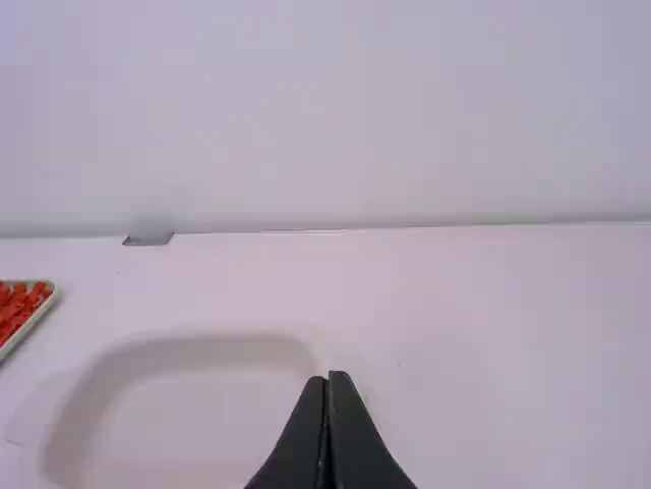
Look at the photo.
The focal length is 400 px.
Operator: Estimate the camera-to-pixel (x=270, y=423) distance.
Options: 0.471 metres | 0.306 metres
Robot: 0.306 metres
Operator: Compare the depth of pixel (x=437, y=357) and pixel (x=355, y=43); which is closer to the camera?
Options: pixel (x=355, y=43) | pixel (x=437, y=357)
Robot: pixel (x=437, y=357)
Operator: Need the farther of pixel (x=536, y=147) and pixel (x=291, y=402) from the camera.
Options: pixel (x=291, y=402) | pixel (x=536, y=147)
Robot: pixel (x=536, y=147)
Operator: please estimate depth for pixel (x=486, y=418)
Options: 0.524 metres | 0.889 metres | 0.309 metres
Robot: 0.309 metres
